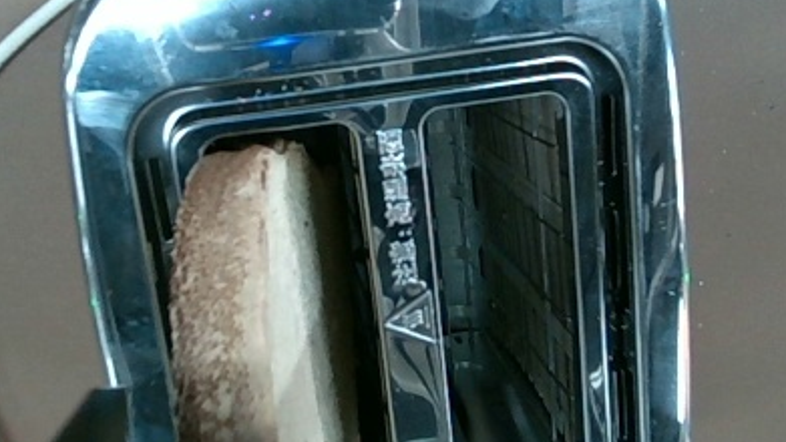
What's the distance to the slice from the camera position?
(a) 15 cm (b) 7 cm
a
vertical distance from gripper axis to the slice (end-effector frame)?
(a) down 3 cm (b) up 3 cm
b
